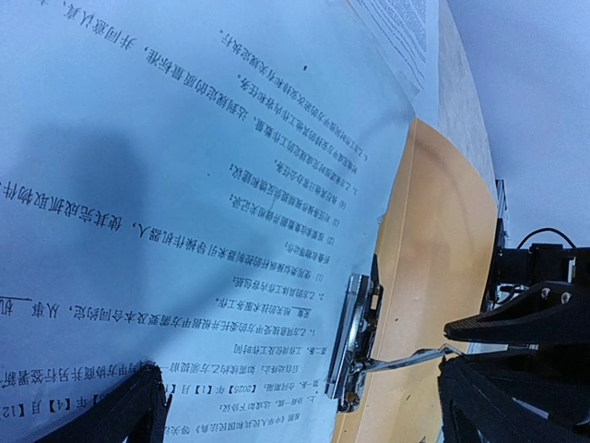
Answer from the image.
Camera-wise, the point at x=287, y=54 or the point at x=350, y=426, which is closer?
the point at x=287, y=54
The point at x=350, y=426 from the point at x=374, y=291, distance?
8.8cm
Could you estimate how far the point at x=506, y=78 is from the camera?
46.0cm
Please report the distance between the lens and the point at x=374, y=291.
16.7cm
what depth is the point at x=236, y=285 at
11.3cm
